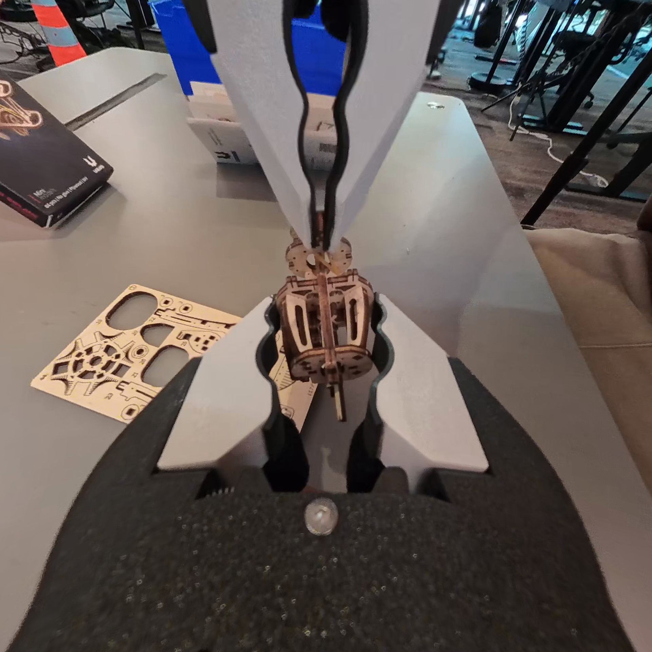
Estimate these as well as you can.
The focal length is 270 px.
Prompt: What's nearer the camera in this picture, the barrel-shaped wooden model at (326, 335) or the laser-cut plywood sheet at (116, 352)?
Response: The nearer one is the barrel-shaped wooden model.

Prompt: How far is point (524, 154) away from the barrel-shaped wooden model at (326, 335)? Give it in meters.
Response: Approximately 2.754m.

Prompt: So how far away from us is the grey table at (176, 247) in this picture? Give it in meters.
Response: Roughly 0.251m from the viewpoint.

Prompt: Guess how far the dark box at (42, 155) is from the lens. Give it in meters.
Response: 0.240m, roughly.

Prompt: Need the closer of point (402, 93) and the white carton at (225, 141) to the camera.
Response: Pretty sure it's point (402, 93).

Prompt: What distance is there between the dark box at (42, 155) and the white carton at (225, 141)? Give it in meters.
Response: They're about 0.158m apart.

